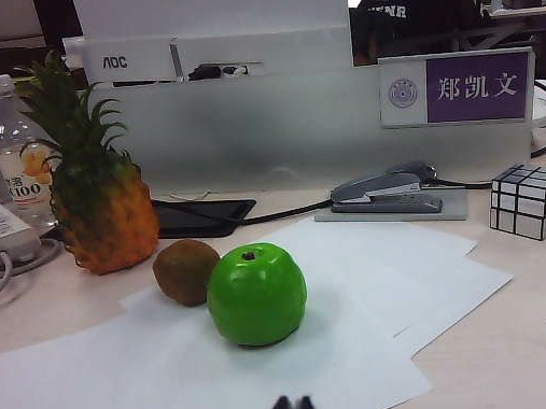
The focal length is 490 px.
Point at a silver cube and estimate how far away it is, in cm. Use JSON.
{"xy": [529, 199], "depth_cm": 49.2}
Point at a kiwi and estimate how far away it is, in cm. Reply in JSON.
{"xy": [185, 270], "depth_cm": 44.0}
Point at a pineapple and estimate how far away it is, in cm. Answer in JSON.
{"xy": [99, 201], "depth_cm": 49.6}
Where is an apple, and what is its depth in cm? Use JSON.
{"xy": [257, 293], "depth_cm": 36.5}
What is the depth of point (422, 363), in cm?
35.5
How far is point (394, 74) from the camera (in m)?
0.618
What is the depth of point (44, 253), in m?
0.591
